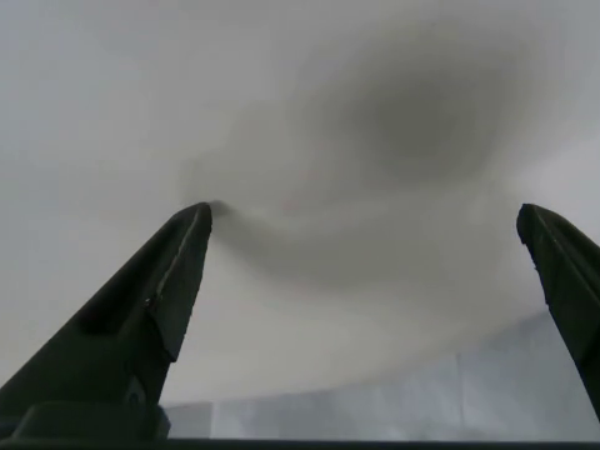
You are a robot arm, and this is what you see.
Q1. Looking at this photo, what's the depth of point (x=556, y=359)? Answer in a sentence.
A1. The distance between the lens and point (x=556, y=359) is 21.1 inches.

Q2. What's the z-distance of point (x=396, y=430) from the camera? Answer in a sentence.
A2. Along the camera's viewing axis, point (x=396, y=430) is 26.0 inches out.

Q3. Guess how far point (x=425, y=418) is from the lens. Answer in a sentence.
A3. The distance from the camera to point (x=425, y=418) is 25.0 inches.

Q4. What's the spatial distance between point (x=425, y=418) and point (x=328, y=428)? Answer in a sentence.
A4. Between point (x=425, y=418) and point (x=328, y=428), the distance is 7.3 inches.

